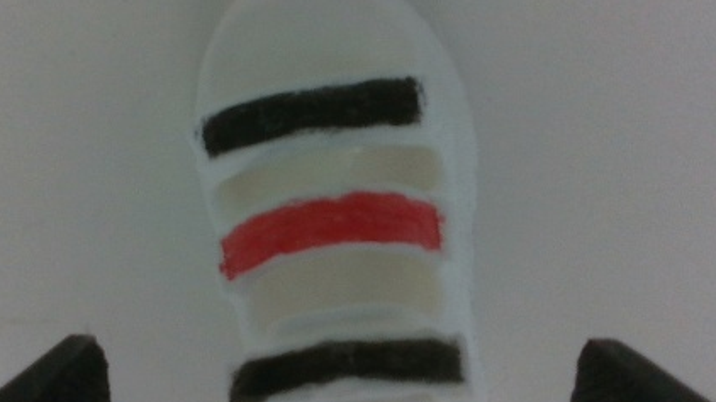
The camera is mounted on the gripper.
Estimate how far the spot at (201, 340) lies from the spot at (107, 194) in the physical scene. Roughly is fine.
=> Straight line: 4 centimeters.
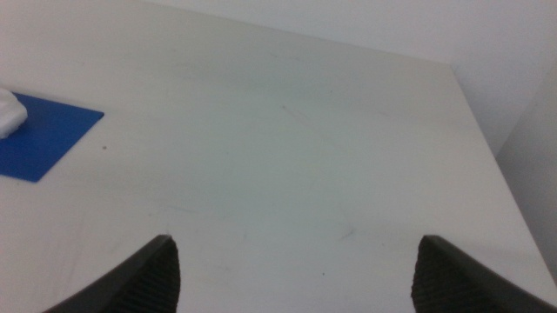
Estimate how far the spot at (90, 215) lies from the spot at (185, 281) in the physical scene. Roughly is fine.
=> Straight line: 9 centimeters.
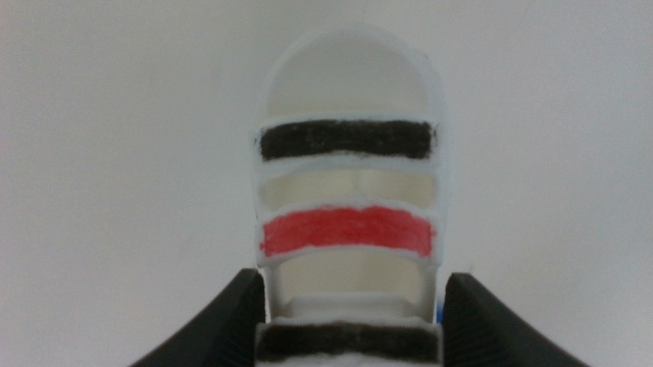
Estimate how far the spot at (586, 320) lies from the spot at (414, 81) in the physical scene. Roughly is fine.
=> Straight line: 15 centimeters.
